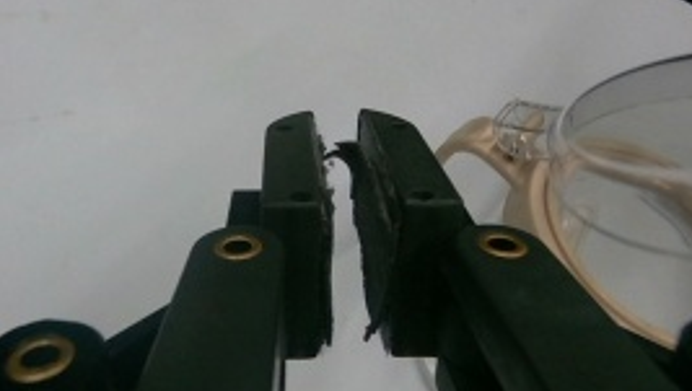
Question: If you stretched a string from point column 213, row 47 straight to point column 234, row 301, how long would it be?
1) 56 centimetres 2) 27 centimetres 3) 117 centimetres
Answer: 2) 27 centimetres

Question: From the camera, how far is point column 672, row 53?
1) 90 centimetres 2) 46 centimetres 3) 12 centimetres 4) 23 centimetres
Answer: 2) 46 centimetres

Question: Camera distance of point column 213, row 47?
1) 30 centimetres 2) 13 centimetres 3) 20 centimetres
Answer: 1) 30 centimetres

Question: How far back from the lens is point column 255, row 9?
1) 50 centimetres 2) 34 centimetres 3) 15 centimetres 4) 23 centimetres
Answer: 2) 34 centimetres

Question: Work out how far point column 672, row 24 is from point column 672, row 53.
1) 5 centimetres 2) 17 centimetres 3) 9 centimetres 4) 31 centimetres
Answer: 1) 5 centimetres

